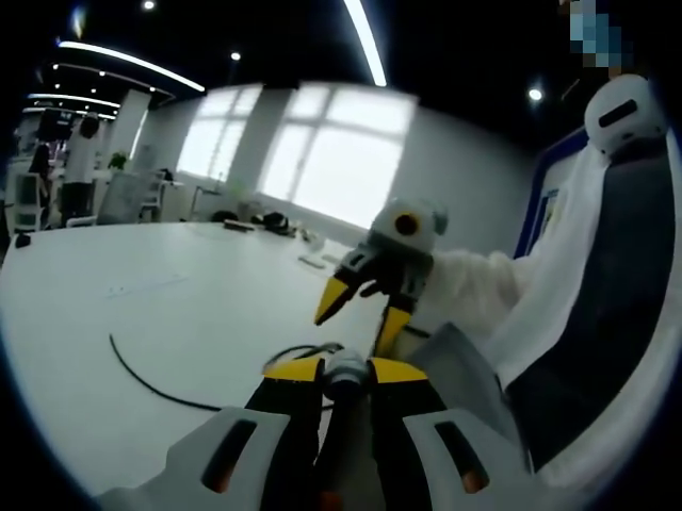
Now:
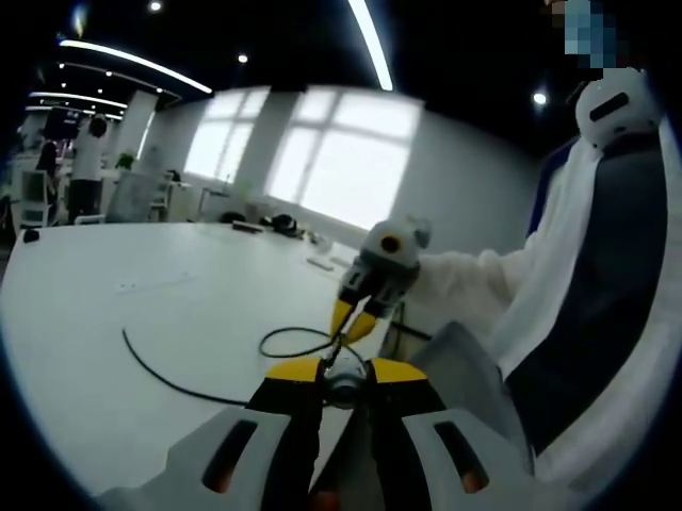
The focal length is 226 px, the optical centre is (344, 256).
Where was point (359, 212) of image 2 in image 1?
[353, 207]
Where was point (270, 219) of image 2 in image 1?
[261, 218]
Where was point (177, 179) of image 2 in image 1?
[169, 178]
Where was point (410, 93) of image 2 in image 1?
[404, 89]
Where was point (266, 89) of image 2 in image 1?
[259, 87]
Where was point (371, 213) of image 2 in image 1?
[364, 209]
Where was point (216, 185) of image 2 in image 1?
[209, 184]
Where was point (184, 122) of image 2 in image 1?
[177, 121]
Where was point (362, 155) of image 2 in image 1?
[356, 152]
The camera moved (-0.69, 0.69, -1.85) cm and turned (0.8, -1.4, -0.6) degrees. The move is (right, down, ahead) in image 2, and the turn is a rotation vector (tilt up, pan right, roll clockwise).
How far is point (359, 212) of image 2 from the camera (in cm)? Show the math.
In image 1: (353, 207)
Lens distortion: small
Corrected for the turn = (353, 207) rotated by (-0.8, 1.4, 0.6) degrees = (359, 210)
Shift in y = 210 - 212 = -2 px, too small to triangulate
Depth ≈ 250.9 cm
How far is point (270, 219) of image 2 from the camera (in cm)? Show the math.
In image 1: (261, 218)
Lens distortion: small
Corrected for the turn = (261, 218) rotated by (-0.8, 1.4, 0.6) degrees = (268, 221)
Shift in x = 268 - 270 = -2 px, too small to triangulate
Depth ≈ 173.1 cm
